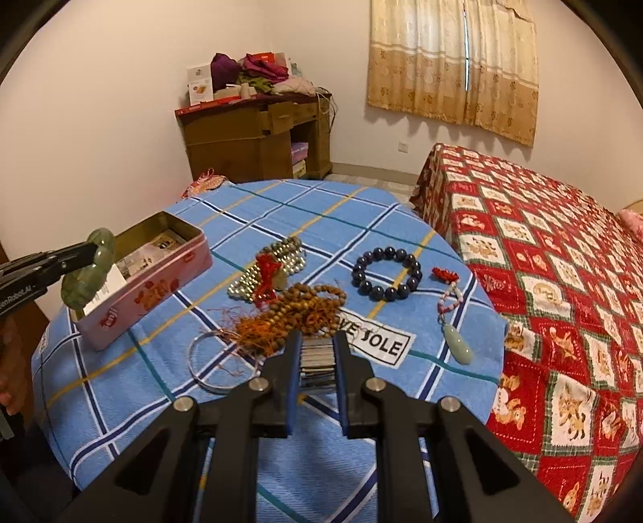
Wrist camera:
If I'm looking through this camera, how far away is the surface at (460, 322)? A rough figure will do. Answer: Maybe 8 inches.
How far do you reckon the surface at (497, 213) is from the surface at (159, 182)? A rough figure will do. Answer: About 61 inches apart.
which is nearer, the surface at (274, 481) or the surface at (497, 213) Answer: The nearer one is the surface at (274, 481).
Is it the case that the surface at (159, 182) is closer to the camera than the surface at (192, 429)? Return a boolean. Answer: False
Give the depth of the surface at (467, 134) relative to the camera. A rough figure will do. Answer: About 60 inches from the camera.
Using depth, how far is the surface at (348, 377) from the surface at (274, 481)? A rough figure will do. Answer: About 4 inches apart.
